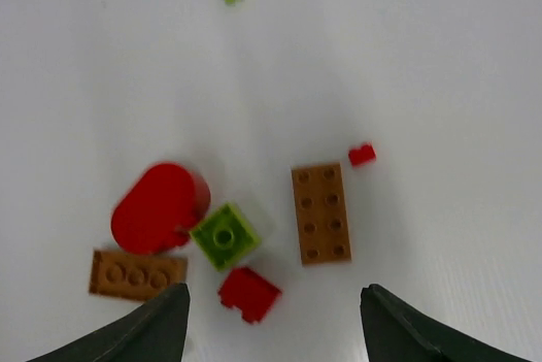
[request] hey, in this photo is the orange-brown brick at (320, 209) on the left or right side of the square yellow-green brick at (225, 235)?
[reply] Right.
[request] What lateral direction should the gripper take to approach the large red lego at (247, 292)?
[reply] Left.
